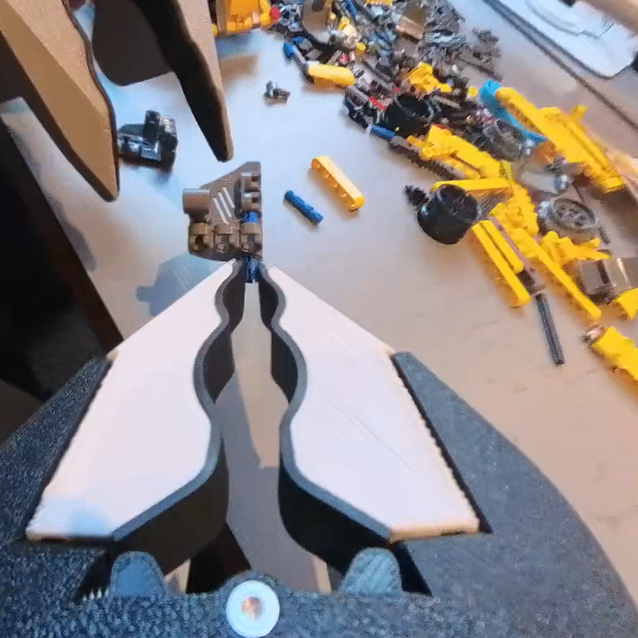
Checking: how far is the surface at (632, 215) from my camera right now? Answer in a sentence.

I'd say 40.5 centimeters.

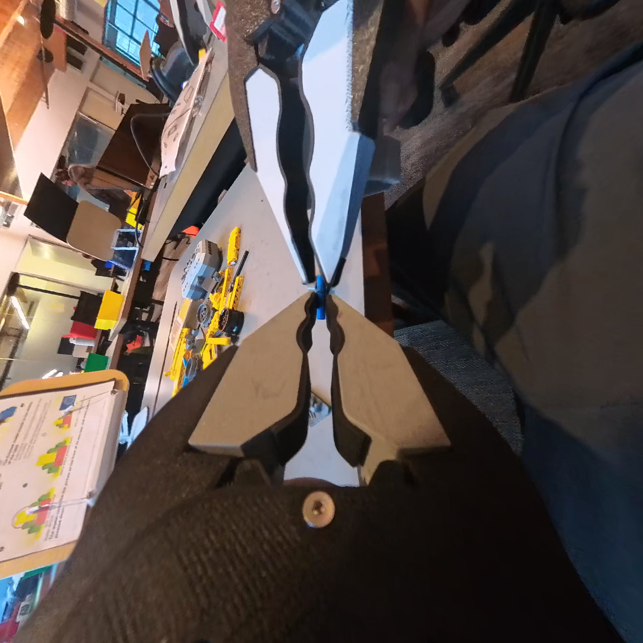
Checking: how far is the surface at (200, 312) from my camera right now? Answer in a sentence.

I'd say 41.8 centimeters.

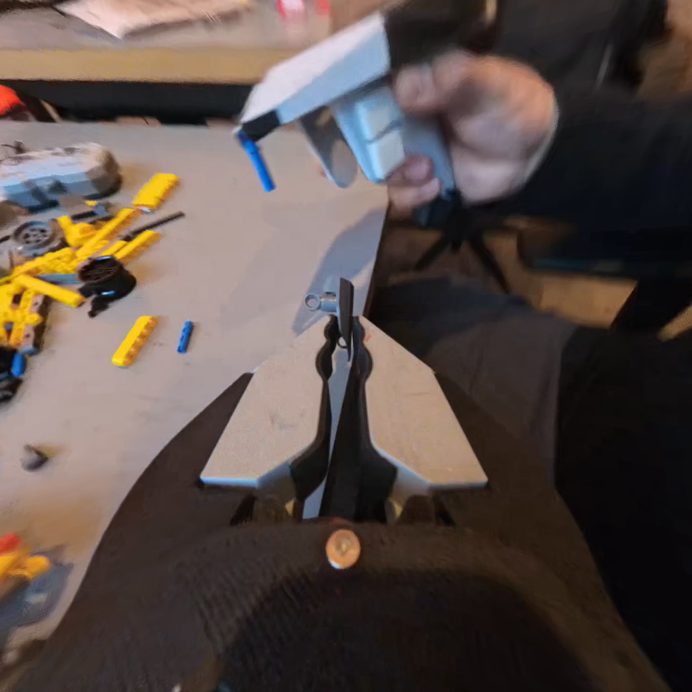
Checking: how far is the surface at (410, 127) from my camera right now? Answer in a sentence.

I'd say 16.3 centimeters.

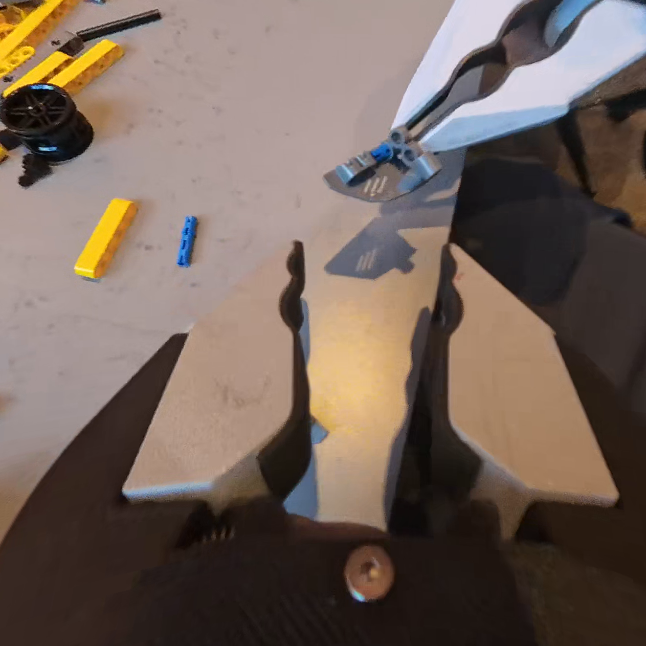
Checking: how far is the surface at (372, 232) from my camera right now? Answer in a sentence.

I'd say 19.9 centimeters.

